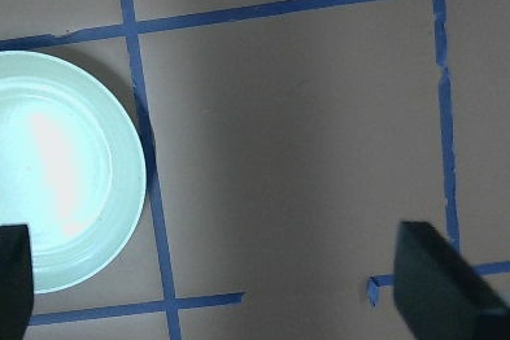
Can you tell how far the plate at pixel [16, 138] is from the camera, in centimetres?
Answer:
48.3
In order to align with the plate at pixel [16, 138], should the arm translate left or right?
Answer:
left
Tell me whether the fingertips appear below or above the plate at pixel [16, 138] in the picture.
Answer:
below
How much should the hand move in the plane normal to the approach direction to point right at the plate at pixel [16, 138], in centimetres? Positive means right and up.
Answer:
(-14.0, -6.3)
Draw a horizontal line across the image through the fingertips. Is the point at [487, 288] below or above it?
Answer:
below
